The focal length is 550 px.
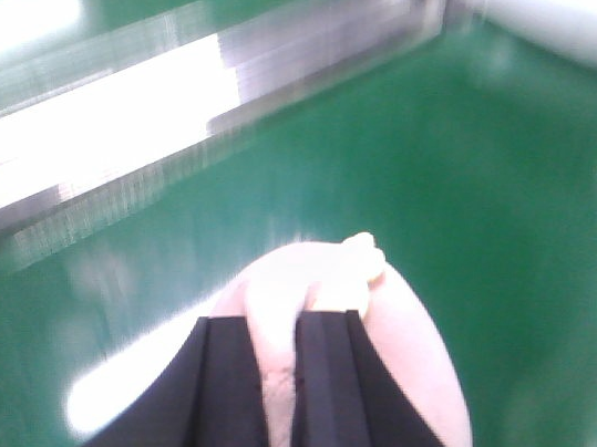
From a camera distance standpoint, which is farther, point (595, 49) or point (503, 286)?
point (595, 49)

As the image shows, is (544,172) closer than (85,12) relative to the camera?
Yes

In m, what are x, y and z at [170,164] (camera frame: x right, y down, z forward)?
(-0.082, -0.038, 0.346)

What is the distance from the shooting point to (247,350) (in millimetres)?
101

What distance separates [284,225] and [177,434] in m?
0.244

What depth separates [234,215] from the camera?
12.66 inches

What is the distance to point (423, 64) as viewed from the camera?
41.1 centimetres

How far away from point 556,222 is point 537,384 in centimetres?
10.1

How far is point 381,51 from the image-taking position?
0.422m

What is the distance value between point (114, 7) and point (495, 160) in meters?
0.333

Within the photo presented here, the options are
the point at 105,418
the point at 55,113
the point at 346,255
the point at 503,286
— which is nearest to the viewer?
the point at 346,255

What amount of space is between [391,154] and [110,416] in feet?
0.732

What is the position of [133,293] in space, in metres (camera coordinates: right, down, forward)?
(-0.088, 0.037, 0.288)

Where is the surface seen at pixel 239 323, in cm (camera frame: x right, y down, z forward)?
(-1.2, 2.0, 10.8)

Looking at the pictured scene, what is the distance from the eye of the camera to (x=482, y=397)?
0.257 metres

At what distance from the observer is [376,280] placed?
0.455 ft

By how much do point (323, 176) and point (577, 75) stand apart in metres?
0.201

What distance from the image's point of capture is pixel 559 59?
1.296 feet

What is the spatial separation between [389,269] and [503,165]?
0.751 feet

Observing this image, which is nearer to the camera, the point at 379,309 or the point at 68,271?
the point at 379,309

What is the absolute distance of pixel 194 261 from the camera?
0.301m

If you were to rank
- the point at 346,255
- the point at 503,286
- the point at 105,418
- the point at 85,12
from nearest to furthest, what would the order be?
the point at 346,255 < the point at 105,418 < the point at 503,286 < the point at 85,12

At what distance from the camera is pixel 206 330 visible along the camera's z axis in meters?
0.106
